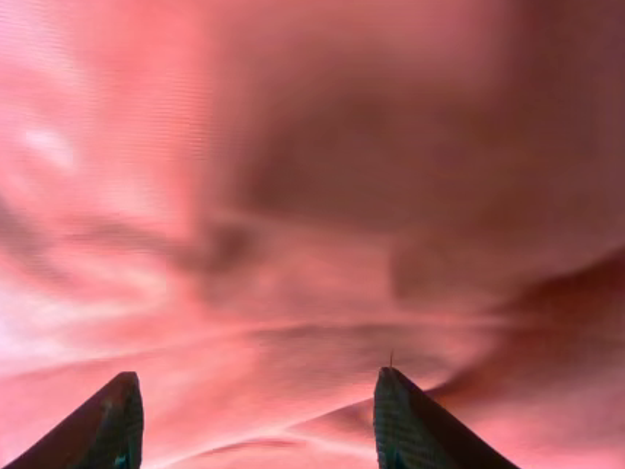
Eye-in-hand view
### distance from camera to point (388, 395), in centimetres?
9.0 cm

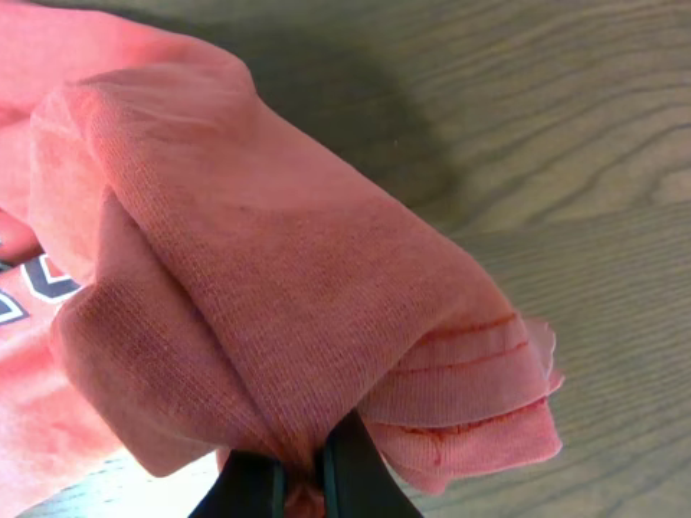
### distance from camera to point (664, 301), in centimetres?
29.3 cm

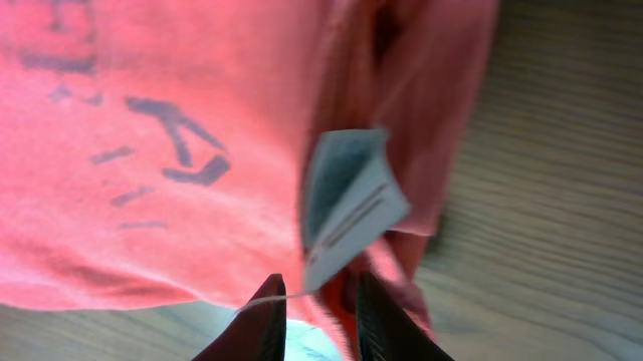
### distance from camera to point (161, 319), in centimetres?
21.2 cm

